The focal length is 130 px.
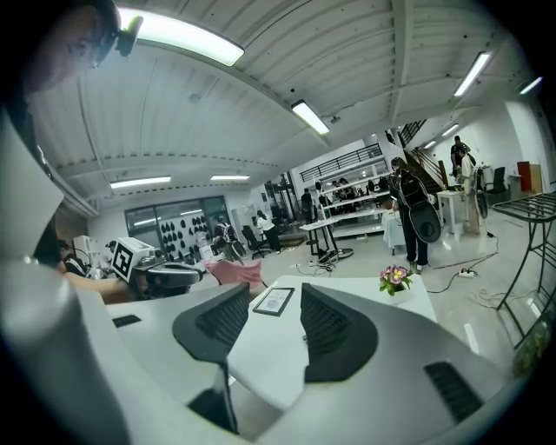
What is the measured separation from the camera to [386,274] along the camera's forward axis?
1.244ft

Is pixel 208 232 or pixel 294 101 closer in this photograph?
pixel 294 101

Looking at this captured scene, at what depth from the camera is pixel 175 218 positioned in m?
3.753

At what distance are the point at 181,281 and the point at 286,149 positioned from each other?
4.012 m

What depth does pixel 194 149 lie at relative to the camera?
7.266 ft

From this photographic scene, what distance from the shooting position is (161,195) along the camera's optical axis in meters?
3.333

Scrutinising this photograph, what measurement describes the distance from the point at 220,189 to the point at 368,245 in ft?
17.422

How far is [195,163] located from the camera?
253.6 centimetres

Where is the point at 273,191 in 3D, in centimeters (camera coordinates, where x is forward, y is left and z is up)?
(552.8, 23.9, 124.0)

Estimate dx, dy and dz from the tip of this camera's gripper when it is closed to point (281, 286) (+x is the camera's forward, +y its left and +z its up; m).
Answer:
(0.649, -0.026, -0.350)

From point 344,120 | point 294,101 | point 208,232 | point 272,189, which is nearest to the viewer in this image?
point 294,101

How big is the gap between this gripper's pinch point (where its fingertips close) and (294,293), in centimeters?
64.9

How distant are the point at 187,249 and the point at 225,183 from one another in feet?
9.085

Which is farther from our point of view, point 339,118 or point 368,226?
point 368,226

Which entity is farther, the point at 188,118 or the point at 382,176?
the point at 382,176

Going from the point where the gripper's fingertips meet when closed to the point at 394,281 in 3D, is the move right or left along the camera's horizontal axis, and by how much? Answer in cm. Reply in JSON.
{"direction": "right", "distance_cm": 39.2}

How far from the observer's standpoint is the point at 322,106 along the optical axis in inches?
76.16

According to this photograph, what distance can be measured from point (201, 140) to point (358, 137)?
13.050 ft

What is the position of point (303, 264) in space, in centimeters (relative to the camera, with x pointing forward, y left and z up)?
(278.3, -54.6, -97.0)

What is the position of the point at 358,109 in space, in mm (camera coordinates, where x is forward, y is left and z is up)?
(2054, -1706, 2396)

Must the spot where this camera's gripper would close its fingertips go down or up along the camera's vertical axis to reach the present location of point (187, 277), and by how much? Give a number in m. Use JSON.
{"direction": "down", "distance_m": 0.059}

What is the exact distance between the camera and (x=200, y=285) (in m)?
3.146

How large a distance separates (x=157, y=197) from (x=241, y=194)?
319.4 centimetres

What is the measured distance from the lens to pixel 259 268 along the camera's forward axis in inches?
79.27

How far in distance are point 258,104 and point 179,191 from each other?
12.537ft

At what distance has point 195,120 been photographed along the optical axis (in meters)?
1.518

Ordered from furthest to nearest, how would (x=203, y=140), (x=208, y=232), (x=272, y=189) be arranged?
(x=272, y=189), (x=208, y=232), (x=203, y=140)
